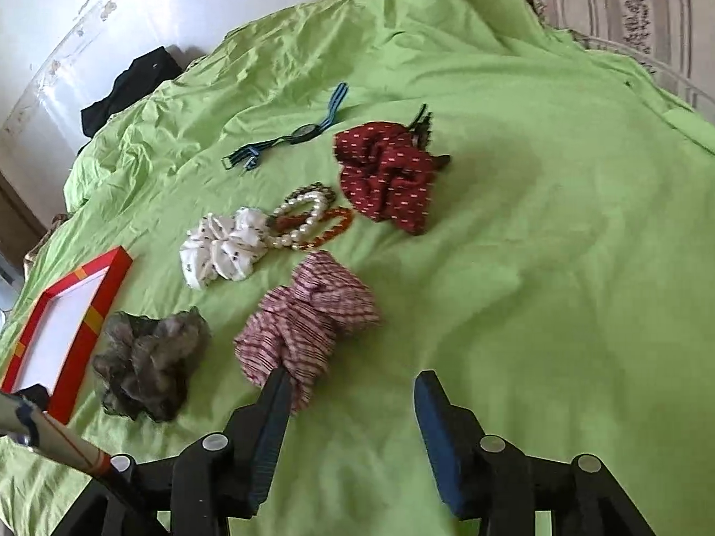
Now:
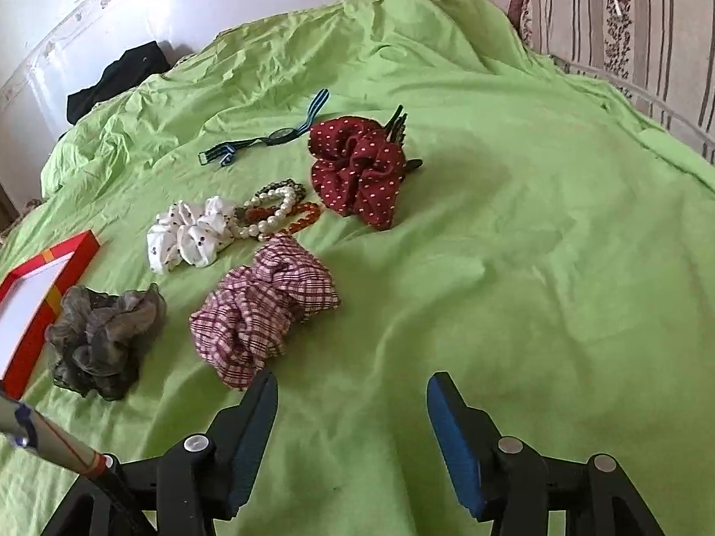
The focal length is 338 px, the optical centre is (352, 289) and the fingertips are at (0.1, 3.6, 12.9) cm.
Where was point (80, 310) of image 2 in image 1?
[123, 338]
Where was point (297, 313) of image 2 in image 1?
[339, 331]
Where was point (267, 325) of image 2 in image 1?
[311, 352]
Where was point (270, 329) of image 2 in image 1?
[314, 355]
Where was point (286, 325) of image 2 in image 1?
[330, 346]
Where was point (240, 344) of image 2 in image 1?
[287, 371]
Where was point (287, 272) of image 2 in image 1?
[326, 293]
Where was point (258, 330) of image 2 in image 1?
[303, 358]
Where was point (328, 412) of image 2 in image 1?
[375, 430]
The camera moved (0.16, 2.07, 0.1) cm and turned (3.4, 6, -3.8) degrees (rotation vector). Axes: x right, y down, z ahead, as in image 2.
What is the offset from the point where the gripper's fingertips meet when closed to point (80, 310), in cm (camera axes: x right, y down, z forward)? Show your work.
Same point in image 1: (123, 338)
Lens distortion: significant, but it mostly cancels in the depth
Without the rotation = (123, 338) rotated by (-3.4, -6, 3.8) degrees = (61, 346)
Disparity in y = 346 - 310 = 36 px
Pixels from centre = 346 - 289 = 57 px
Depth = (focal length * move down - pixels from centre * move ahead) / disparity = (338 * 2.07 - 57 * 0.1) / 36 = (699.66 - 5.7) / 36 = 693.96 / 36 = 19.3 cm
Right of the camera: about -20.5 cm
Down from the camera: about 1.6 cm
From the fingertips = (right, down, depth) - fingertips = (-20.5, 1.6, 19.3) - (0.1, 3.6, 12.9) = (-20.6, -2.0, 6.4) cm
Between the fingers? no
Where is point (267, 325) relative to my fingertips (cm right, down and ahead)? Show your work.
Same point in image 1: (311, 352)
Lens distortion: small
Without the rotation = (311, 352) rotated by (-3.4, -6, 3.8) degrees = (269, 370)
Disparity in y = 370 - 325 = 45 px
Pixels from centre = 370 - 289 = 81 px
Depth = (focal length * move down - pixels from centre * move ahead) / disparity = (338 * 2.07 - 81 * 0.1) / 45 = (699.66 - 8.1) / 45 = 691.56 / 45 = 15.4 cm
Right of the camera = (x - centre x) * depth / focal length = (267 - 352) * 15.4 / 338 = -3.9 cm
Down from the camera = (y - centre y) * depth / focal length = (325 - 289) * 15.4 / 338 = 1.6 cm
From the fingertips = (right, down, depth) - fingertips = (-3.9, 1.6, 15.4) - (0.1, 3.6, 12.9) = (-4.0, -2.0, 2.5) cm
Between the fingers? no
